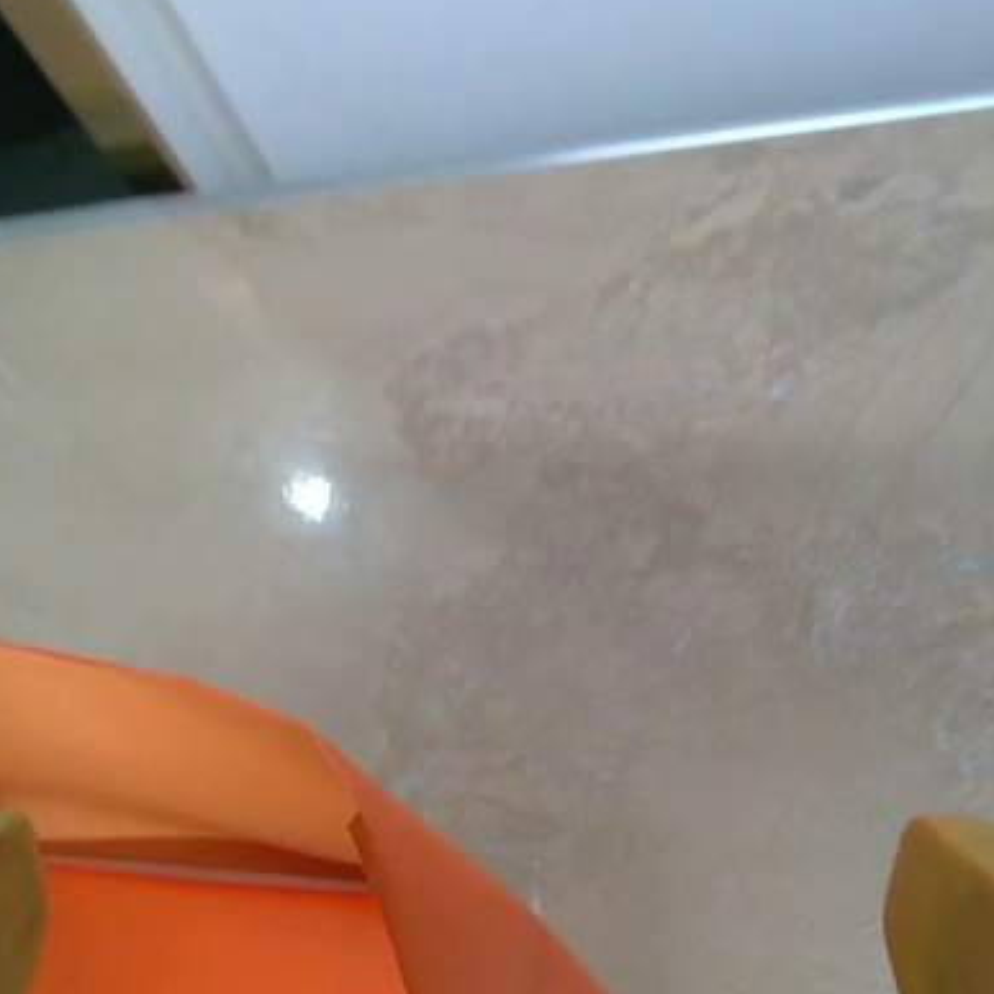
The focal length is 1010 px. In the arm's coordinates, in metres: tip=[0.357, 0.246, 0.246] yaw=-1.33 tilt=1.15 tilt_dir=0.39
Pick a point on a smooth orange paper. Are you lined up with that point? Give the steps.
Smooth orange paper: at (109, 753)
Going straight down, the gripper lands: below the image
Offset right in the image ≈ -0.087 m
Offset up in the image ≈ 0.044 m
Image right, in the arm's axes = (cos(yaw), sin(yaw)) = (cos(-1.33), sin(-1.33)) = (0.238, -0.971)
Image up, in the arm's axes = (-sin(yaw), cos(yaw)) = (0.971, 0.238)
Move = offset right × image right + offset up × image up = -0.087 × (0.238, -0.971) + 0.044 × (0.971, 0.238) = (0.022, 0.095) m
Target = tip + move = (0.357, 0.246) + (0.022, 0.095) = (0.379, 0.341) m
Length of the move = √(0.022² + 0.095²) = 0.098 m
Lined up (within 0.02 m)? 0.098 ≥ 0.02, so no
